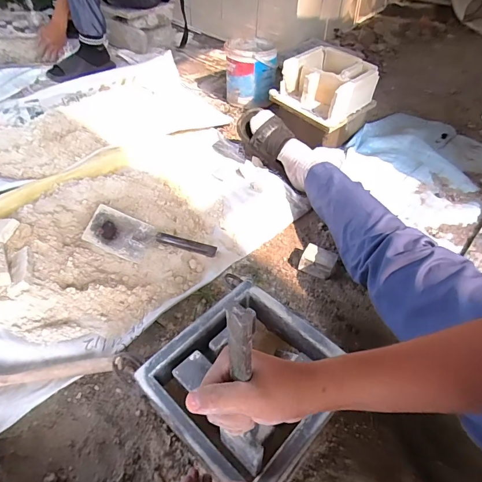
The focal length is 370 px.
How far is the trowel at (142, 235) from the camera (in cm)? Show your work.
Opposite edges: (94, 212), (213, 256)
Actual span: about 28.4 cm
Span in pixels = sqrt((213 - 94)^2 + (256 - 212)^2) = 127 px
Distance = focal length * actual span / span in pixels = 370 * 28.4 / 127 = 82.7 cm
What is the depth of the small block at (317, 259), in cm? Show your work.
Opposite edges: (301, 256), (334, 270)
Actual span: about 8.2 cm
Span in pixels = sqrt((334 - 301)^2 + (270 - 256)^2) = 36 px
Distance = focal length * actual span / span in pixels = 370 * 8.2 / 36 = 84.3 cm
